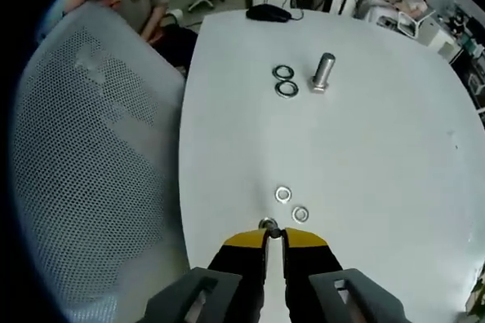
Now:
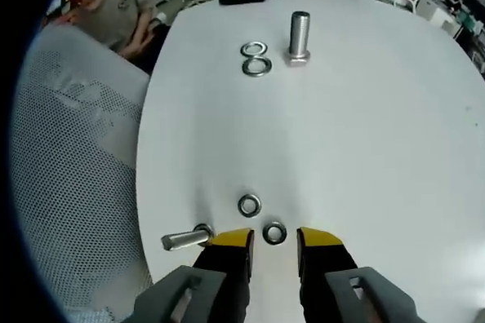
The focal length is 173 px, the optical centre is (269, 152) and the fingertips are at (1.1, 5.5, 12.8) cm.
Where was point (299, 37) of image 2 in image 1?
[323, 72]
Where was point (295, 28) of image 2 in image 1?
[322, 66]
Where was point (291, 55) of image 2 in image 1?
[314, 83]
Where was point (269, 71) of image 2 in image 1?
[296, 94]
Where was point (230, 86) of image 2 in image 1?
[263, 103]
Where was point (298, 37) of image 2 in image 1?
[322, 72]
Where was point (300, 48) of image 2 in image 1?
[322, 80]
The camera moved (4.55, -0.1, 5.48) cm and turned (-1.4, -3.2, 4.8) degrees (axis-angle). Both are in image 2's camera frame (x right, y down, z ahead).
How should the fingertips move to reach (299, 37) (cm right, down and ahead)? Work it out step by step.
In image 1: (323, 72)
Lens distortion: too large to triangulate
Depth by eye ~ 14.7 cm
Right of the camera ~ 3.1 cm
Down from the camera ~ -12.0 cm
From the fingertips = (right, down, depth) - fingertips = (3.1, -12.0, 14.7) - (1.1, 5.5, 12.8) = (2.0, -17.5, 1.9) cm
Between the fingers? no
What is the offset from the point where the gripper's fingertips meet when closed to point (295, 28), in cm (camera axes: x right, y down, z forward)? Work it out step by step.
In image 1: (322, 66)
Lens distortion: too large to triangulate
Depth by eye ~ 13.9 cm
Right of the camera ~ 2.6 cm
Down from the camera ~ -12.4 cm
From the fingertips = (right, down, depth) - fingertips = (2.6, -12.4, 13.9) - (1.1, 5.5, 12.8) = (1.5, -17.9, 1.1) cm
Between the fingers? no
